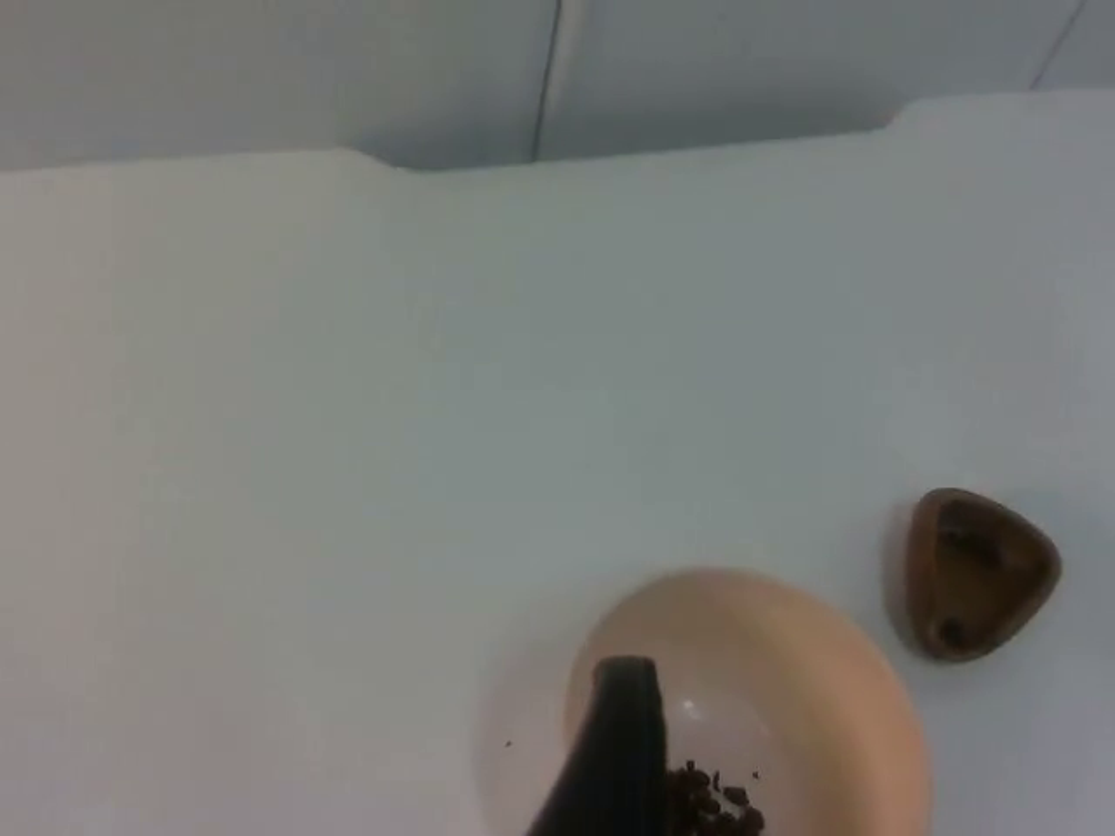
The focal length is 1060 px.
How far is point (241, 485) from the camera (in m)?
0.517
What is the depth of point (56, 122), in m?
0.594
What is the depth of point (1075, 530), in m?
0.587
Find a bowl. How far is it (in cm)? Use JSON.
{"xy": [784, 701], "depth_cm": 48.4}
